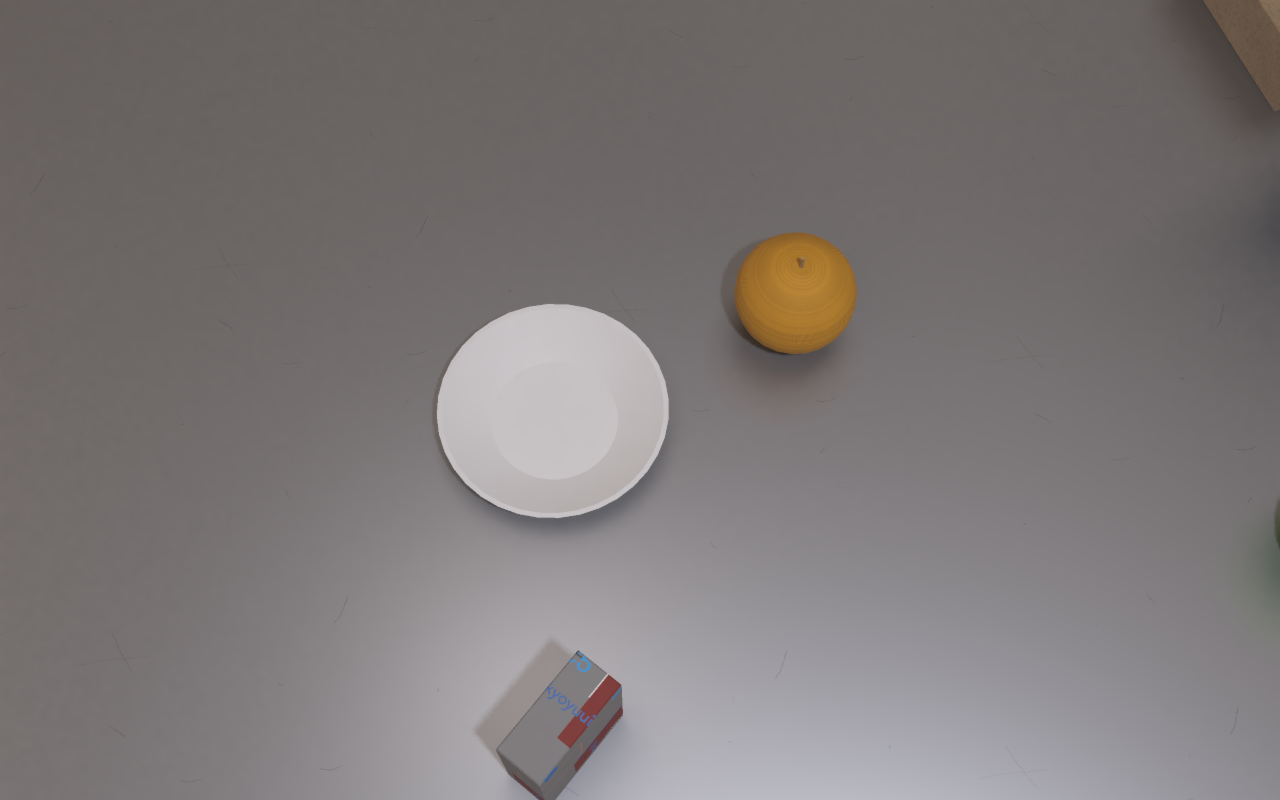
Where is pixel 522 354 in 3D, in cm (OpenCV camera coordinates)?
(-7.4, -2.9, 91.7)

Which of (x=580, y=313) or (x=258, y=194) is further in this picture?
(x=258, y=194)

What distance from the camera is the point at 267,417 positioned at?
2.984 ft

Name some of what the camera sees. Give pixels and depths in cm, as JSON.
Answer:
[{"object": "box", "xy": [562, 728], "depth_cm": 75.0}]

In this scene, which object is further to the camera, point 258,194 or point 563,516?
point 258,194

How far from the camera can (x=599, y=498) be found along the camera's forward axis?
0.87 metres

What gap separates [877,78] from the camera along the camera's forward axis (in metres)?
1.01

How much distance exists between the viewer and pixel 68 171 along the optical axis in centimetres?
97.9

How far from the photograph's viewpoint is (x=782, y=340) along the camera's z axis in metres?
0.89

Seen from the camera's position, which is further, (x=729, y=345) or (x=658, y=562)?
(x=729, y=345)

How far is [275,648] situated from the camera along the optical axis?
33.55 inches

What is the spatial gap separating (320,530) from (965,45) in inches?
21.72

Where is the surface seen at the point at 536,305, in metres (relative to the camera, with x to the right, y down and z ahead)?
(-0.067, -0.061, 0.940)

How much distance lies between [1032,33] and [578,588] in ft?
1.67

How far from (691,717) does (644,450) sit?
16.0 centimetres

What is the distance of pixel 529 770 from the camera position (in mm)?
742

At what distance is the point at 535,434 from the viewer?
90.1 cm

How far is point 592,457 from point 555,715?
0.19 m
